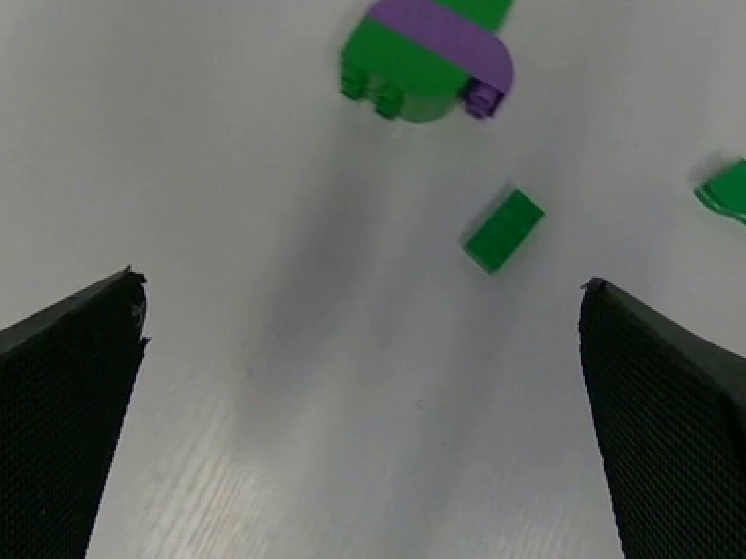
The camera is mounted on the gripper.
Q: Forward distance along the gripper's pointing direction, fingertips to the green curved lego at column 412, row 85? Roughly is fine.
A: ~137 millimeters
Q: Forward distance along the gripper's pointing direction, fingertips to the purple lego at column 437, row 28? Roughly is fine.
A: ~158 millimeters
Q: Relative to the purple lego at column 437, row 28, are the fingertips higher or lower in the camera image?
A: lower
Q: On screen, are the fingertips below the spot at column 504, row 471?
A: no
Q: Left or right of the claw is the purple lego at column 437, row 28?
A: right
